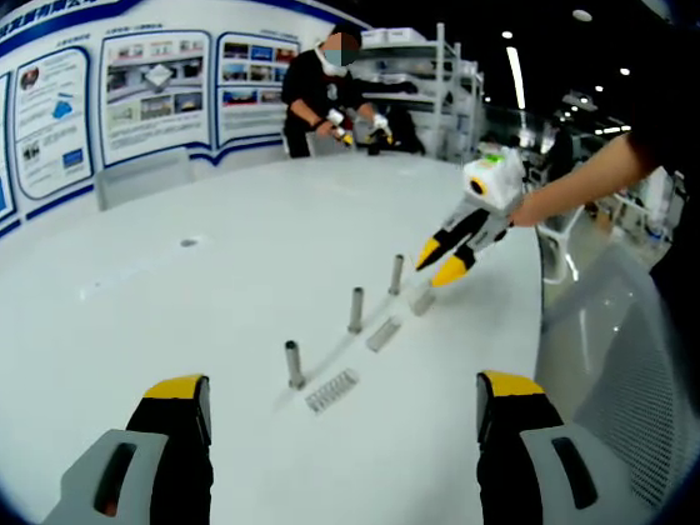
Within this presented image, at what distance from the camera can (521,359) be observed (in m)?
0.257

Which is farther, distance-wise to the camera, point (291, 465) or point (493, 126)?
point (493, 126)

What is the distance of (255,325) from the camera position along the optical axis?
0.296m

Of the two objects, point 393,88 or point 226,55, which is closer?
point 226,55

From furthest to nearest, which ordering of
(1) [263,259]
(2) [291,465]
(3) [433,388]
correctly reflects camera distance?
(1) [263,259] > (3) [433,388] > (2) [291,465]

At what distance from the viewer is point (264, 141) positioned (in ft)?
7.486

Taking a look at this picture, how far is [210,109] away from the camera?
1.704 meters

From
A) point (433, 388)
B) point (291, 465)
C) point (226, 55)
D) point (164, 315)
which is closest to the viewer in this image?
point (291, 465)

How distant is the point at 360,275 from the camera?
0.401 meters

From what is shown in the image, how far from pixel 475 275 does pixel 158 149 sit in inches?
85.70

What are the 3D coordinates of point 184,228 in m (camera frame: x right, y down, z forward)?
(-0.378, -0.076, 0.517)

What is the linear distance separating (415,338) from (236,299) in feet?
0.769

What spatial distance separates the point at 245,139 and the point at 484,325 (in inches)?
96.25

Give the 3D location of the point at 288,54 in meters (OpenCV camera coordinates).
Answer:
(-0.597, -2.080, 1.996)

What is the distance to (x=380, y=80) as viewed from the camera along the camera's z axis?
2.190 m

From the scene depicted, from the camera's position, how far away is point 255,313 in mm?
314

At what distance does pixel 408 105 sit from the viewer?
2.400 metres

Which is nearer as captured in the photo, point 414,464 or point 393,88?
point 414,464

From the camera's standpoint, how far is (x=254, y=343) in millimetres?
272

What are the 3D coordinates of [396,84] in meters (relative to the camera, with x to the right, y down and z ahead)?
(0.451, -1.632, 2.016)

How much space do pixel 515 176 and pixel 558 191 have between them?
10.4 cm

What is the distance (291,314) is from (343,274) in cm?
11.3

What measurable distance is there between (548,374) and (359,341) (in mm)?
256
